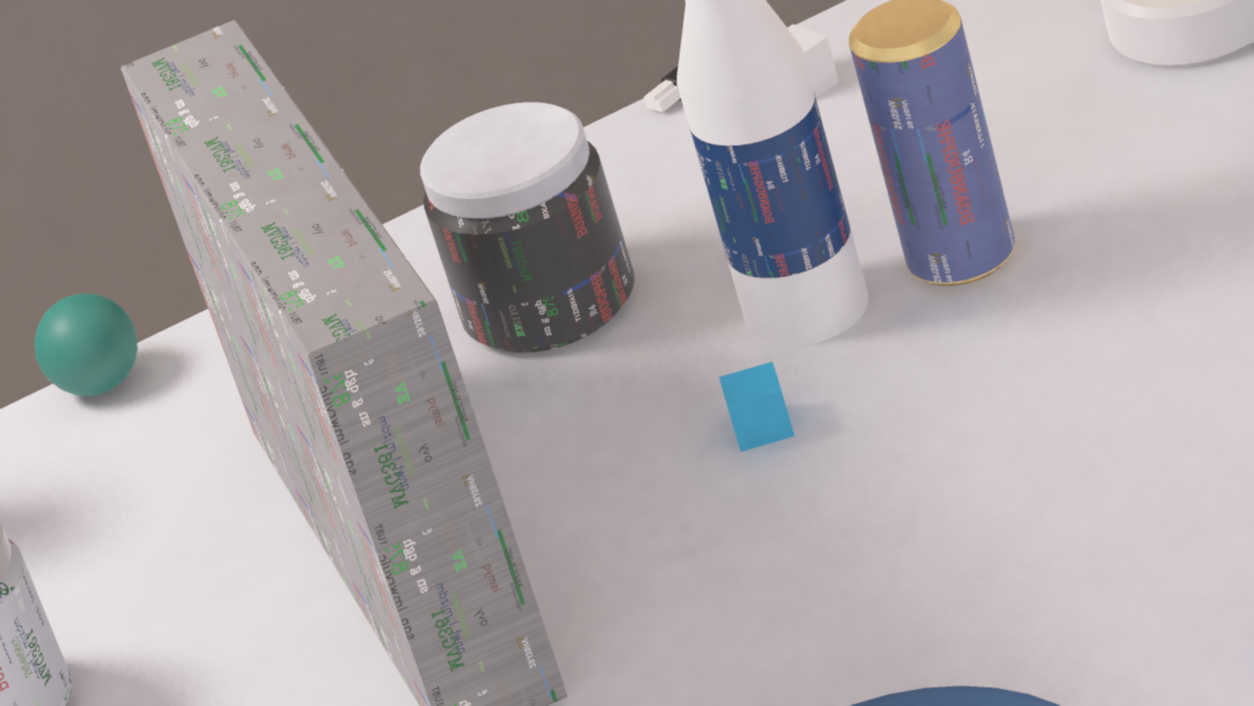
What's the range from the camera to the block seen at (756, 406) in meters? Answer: 2.11 metres
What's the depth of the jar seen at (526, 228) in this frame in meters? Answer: 2.19 metres
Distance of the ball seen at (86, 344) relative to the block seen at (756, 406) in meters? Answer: 0.36 metres
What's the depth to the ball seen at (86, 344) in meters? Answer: 2.27 metres
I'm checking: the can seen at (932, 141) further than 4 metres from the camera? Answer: No
